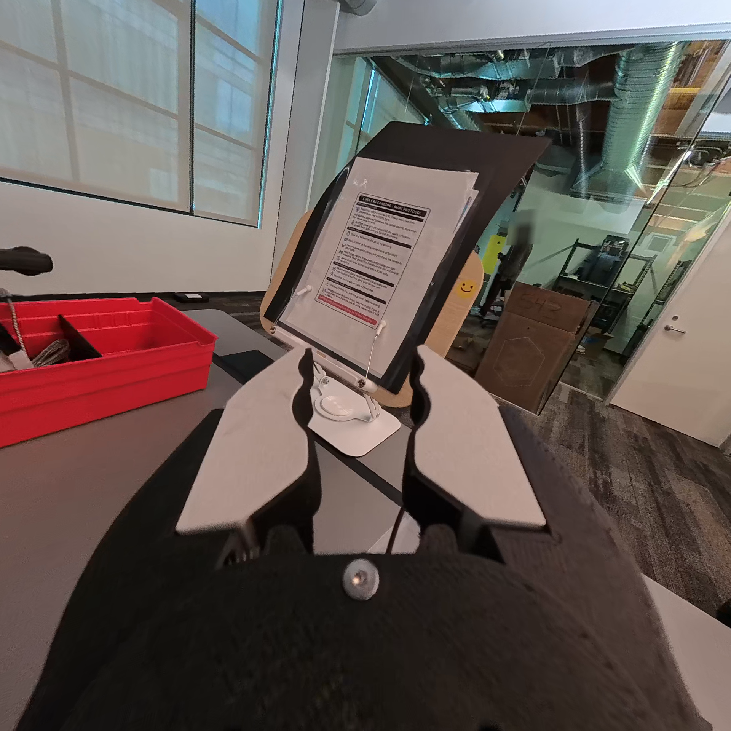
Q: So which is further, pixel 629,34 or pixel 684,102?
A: Pixel 684,102, by depth.
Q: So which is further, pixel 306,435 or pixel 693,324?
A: Pixel 693,324, by depth.
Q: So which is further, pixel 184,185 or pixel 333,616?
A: Pixel 184,185, by depth.
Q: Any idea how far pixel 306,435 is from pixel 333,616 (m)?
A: Approximately 0.04 metres.
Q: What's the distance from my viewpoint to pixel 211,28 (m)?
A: I'd say 2.41 metres.
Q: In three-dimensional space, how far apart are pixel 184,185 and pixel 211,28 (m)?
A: roughly 1.17 metres
